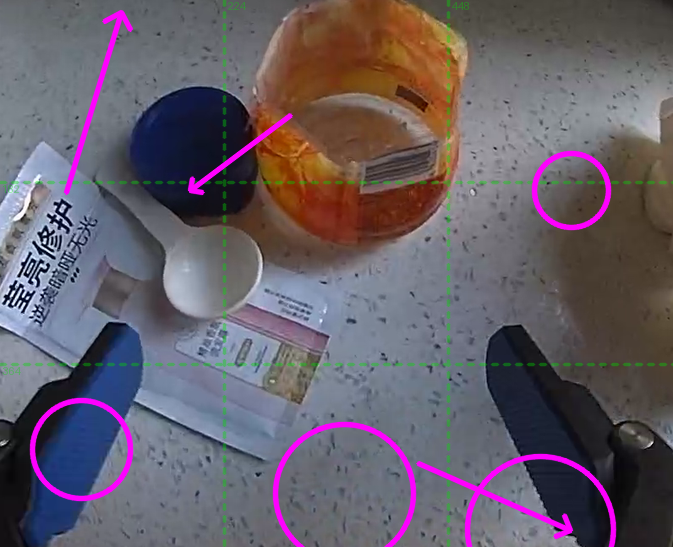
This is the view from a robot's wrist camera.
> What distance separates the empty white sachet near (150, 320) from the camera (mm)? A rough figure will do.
It's 162 millimeters away.
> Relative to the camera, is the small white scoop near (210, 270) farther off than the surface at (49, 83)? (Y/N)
N
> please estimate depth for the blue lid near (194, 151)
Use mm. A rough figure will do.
Close to 159 millimeters.
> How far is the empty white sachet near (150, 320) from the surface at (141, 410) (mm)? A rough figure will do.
That's roughly 30 millimeters.
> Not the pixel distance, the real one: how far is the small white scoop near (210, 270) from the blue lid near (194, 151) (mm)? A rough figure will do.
Close to 39 millimeters.
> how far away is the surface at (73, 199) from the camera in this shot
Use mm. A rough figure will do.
About 172 millimeters from the camera.
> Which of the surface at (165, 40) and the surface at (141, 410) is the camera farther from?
The surface at (165, 40) is the more distant one.
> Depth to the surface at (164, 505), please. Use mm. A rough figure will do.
145 millimeters, roughly.
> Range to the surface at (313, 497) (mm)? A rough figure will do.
I'd say 147 millimeters.
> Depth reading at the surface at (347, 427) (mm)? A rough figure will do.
It's about 153 millimeters away.
